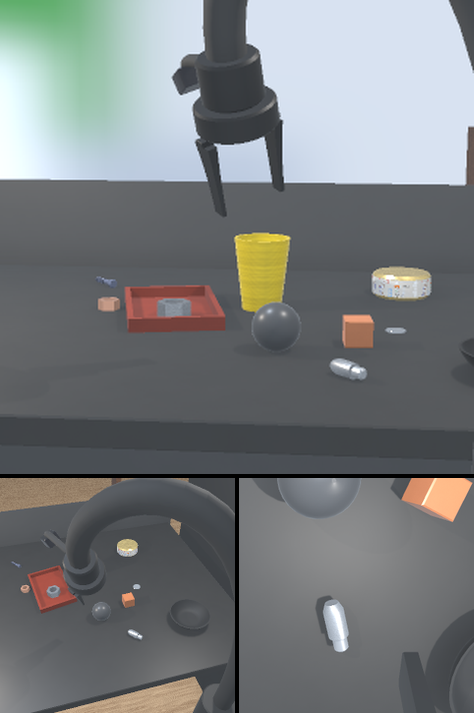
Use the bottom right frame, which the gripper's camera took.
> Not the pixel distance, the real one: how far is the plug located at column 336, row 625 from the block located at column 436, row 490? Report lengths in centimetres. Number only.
12.9
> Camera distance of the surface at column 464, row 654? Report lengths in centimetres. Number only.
37.9
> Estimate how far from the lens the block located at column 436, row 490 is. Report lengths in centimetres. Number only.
30.7
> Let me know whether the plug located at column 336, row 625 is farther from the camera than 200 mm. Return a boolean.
true
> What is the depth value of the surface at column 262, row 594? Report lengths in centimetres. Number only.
31.4
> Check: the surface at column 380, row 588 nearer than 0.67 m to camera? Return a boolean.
true
